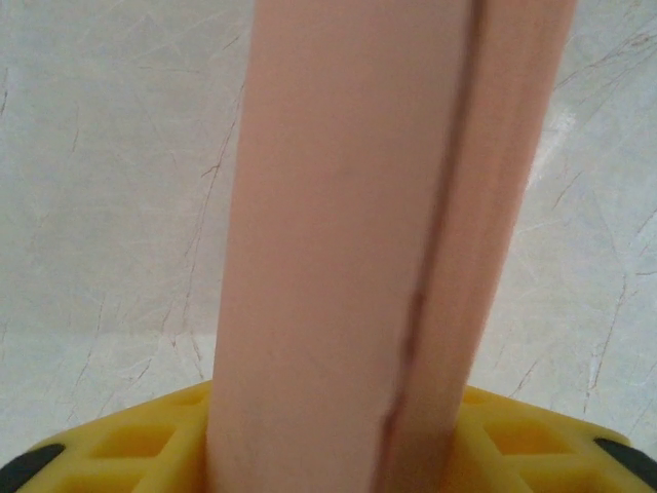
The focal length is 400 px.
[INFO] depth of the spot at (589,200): 0.164 m
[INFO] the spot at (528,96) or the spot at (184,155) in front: the spot at (528,96)
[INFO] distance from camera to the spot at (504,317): 0.173 m
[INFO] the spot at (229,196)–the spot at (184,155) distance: 0.023 m
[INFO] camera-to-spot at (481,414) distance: 0.071 m
